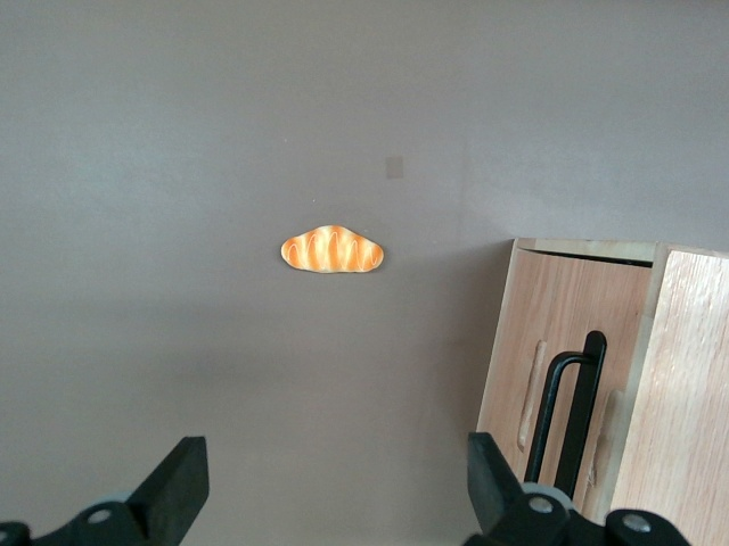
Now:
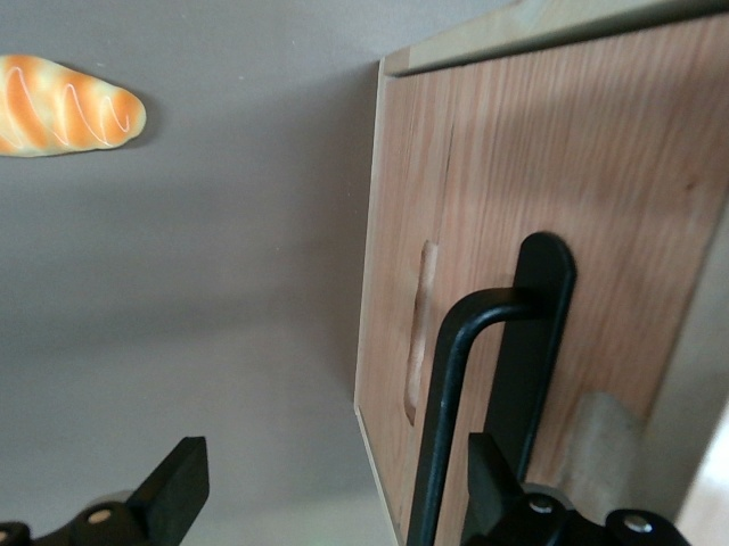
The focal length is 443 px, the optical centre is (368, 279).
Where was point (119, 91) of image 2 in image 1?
[374, 245]
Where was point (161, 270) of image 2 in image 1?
[367, 343]
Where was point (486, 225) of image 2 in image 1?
[573, 329]
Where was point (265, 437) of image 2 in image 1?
[404, 475]
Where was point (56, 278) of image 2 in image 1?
[310, 339]
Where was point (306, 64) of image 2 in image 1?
[472, 238]
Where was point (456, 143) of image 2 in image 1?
[559, 291]
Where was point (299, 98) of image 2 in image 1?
[464, 255]
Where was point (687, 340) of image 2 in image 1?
[634, 359]
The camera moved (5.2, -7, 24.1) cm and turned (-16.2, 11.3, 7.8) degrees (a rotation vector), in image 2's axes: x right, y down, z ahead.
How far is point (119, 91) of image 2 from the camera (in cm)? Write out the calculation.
Match in image 1: (374, 245)
Lens distortion: small
With the camera's turn undone = (374, 245) rotated by (16.2, -11.3, -7.8) degrees = (269, 116)
Disparity in x = 269 − 119 = 150 px
Pixels from centre = 269 − 368 = -99 px
Depth = (focal length × move right − pixels from centre × move ahead) ÷ disparity = (443 × 5.2 − (-99) × 24.1) ÷ 150 = (2303.6 − (-2385.9)) ÷ 150 = 4689.5 ÷ 150 = 31.3 cm
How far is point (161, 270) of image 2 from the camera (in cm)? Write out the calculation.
Match in image 1: (367, 343)
Lens distortion: small
With the camera's turn undone = (367, 343) rotated by (16.2, -11.3, -7.8) degrees = (278, 223)
Disparity in x = 278 − 161 = 117 px
Pixels from centre = 278 − 368 = -90 px
Depth = (focal length × move right − pixels from centre × move ahead) ÷ disparity = (443 × 5.2 − (-90) × 24.1) ÷ 117 = (2303.6 − (-2169)) ÷ 117 = 4472.6 ÷ 117 = 38.2 cm
